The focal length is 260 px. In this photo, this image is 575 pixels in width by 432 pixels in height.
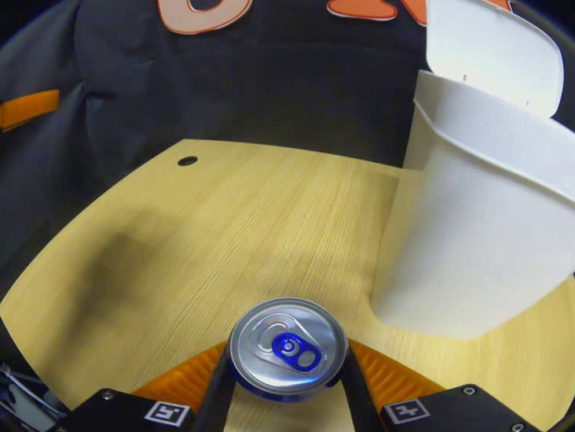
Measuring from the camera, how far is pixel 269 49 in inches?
15.47

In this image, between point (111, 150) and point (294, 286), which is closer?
point (294, 286)

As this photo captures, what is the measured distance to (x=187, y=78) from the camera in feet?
1.589

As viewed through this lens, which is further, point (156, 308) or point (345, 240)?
point (345, 240)

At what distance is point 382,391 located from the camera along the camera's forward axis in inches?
2.84

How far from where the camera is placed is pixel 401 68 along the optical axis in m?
0.343

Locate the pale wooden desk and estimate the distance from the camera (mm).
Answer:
[187,240], 356 mm

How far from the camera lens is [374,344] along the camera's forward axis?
21.9 cm

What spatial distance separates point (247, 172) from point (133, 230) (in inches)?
10.11

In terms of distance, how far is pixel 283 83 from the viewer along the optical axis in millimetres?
464

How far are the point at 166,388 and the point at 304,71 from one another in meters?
0.544

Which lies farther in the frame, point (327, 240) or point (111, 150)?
point (111, 150)

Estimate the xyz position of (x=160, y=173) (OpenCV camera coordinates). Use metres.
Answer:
(-0.296, -0.119, 0.534)

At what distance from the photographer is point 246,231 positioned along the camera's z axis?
364 millimetres

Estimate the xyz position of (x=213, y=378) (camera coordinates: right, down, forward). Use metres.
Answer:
(-0.033, 0.081, 0.086)

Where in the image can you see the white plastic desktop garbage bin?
(486, 240)

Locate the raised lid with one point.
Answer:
(490, 47)

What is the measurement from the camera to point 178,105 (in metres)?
0.553

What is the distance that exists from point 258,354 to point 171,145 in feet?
2.345

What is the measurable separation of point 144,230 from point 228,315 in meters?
0.238
